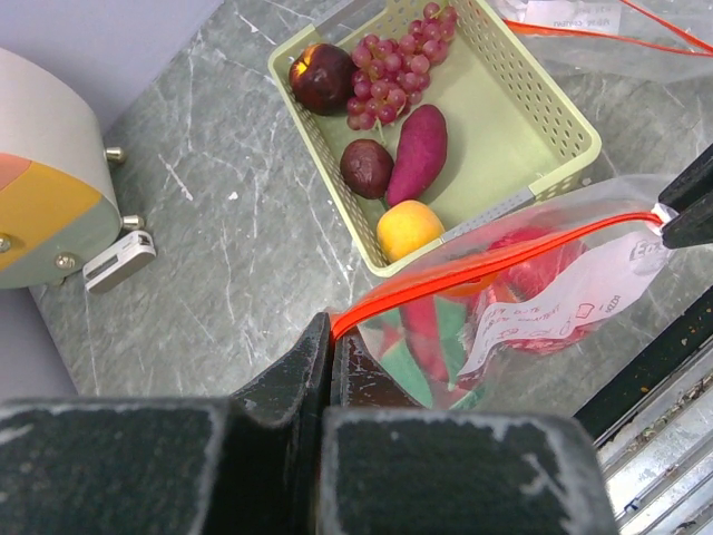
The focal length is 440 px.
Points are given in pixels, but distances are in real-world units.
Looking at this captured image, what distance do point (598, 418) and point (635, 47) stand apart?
339mm

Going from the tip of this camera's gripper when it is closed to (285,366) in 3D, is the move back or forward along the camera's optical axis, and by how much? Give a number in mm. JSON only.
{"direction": "back", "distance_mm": 52}

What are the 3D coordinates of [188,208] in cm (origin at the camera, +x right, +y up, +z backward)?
(-21.9, 8.1, -57.1)

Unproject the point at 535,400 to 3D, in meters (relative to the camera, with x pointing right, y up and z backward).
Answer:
(0.158, -0.114, -0.382)

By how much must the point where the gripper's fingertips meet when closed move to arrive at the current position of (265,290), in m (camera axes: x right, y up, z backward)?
(-0.105, -0.004, -0.353)

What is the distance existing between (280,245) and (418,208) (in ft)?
0.594

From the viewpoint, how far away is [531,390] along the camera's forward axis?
0.384 m

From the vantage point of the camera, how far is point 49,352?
0.618 m

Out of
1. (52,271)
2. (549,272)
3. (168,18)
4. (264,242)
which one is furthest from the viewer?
(168,18)

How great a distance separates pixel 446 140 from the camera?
441 millimetres

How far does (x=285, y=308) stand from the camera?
48.7 centimetres

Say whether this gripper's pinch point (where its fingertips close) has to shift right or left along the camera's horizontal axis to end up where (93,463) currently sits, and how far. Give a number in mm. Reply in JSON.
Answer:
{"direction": "left", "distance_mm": 21}

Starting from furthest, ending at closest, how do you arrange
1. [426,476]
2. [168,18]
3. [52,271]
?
[168,18] > [52,271] > [426,476]

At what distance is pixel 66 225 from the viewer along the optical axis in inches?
19.89

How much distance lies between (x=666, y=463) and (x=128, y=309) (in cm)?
59.5

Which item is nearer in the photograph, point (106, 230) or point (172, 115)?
point (106, 230)

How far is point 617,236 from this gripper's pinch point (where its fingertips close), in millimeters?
133

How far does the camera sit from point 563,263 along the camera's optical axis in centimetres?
19.2

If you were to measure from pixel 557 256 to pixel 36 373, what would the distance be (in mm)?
658

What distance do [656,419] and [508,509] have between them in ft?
1.337

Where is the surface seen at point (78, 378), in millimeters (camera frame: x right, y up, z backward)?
(-365, -142, -569)

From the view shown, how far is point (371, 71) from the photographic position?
17.50 inches

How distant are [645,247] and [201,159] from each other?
53.3cm

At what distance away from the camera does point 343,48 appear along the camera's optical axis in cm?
47.7

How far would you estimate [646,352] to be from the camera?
36.8 centimetres

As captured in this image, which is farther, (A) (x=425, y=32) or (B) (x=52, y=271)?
(B) (x=52, y=271)

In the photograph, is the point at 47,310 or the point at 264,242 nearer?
the point at 264,242
